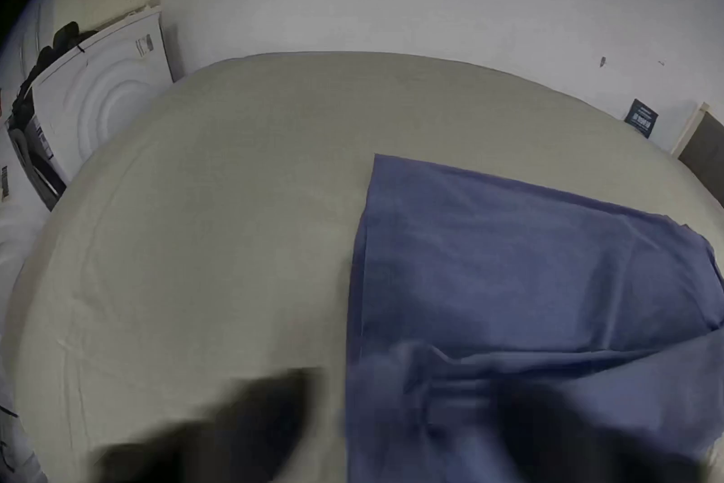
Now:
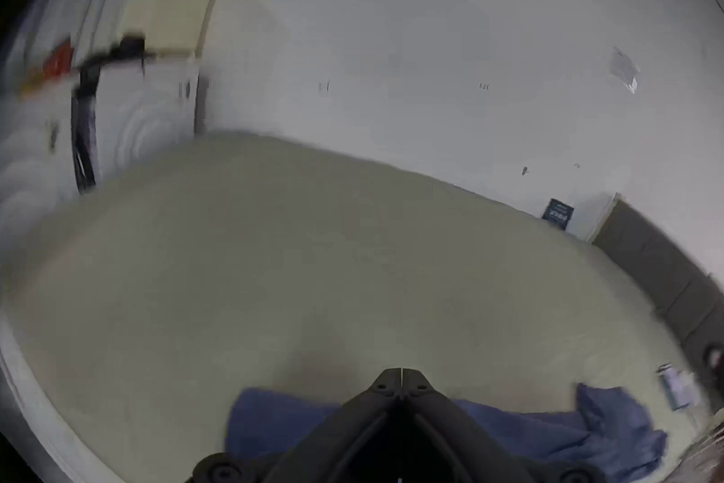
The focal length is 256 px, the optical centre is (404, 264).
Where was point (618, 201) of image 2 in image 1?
[705, 113]
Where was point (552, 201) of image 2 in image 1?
[636, 103]
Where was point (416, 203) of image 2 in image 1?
[480, 98]
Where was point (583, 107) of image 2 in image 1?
out of view
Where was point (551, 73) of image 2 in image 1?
out of view
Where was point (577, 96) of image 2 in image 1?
out of view
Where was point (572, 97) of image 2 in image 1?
out of view
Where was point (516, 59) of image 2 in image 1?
out of view
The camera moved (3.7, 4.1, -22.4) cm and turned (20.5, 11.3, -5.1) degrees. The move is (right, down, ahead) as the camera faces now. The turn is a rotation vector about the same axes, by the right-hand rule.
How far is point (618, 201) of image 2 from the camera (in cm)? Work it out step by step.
In image 1: (705, 113)
Lens distortion: too large to triangulate
Estimated depth ≈ 105.1 cm
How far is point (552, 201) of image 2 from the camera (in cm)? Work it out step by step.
In image 1: (636, 103)
Lens distortion: too large to triangulate
Estimated depth ≈ 116.3 cm
